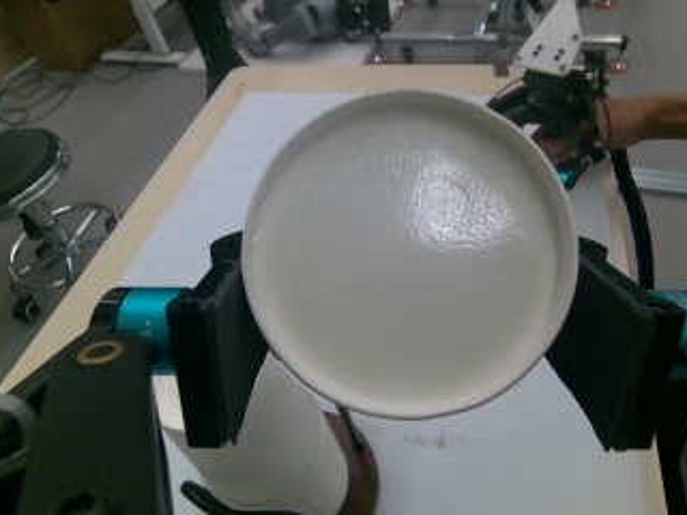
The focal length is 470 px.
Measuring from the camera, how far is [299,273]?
0.082m

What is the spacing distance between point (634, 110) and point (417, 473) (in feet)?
1.349

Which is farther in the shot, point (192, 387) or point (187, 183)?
point (187, 183)

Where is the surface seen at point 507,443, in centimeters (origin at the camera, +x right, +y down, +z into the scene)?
(12.5, 14.1, 34.9)

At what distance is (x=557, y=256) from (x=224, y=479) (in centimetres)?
20.2

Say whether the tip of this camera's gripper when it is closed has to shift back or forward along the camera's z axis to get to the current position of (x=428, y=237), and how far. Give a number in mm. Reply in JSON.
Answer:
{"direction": "back", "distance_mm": 32}

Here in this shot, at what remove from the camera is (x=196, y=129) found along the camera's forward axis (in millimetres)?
691

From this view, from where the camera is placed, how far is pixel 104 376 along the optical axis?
0.212 ft

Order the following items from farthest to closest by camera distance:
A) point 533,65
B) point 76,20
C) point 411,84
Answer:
point 76,20, point 411,84, point 533,65

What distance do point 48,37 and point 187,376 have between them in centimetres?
279.0

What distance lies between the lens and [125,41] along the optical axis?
2461 mm

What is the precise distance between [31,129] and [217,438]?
138.5 cm

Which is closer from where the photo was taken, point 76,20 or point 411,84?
point 411,84

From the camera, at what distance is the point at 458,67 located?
0.703 metres

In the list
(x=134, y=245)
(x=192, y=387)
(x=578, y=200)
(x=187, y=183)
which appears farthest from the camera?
(x=187, y=183)

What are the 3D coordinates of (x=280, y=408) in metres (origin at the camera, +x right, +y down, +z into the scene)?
(-0.030, 0.071, 0.219)

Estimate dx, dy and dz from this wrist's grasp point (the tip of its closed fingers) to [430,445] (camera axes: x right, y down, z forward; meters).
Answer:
(0.053, 0.138, 0.244)

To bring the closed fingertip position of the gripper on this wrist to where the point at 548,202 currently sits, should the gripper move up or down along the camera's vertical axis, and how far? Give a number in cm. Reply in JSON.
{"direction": "up", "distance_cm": 1.7}

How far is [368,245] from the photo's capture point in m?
0.082

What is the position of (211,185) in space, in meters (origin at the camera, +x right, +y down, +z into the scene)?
(-0.168, -0.092, 0.602)

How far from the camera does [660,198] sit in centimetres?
127.8

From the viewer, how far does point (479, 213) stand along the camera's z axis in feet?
0.265

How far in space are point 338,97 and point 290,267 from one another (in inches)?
25.93

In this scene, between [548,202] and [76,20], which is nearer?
[548,202]

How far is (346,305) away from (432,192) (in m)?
0.025

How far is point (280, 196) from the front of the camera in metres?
0.083

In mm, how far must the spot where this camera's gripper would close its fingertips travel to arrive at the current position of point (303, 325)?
39
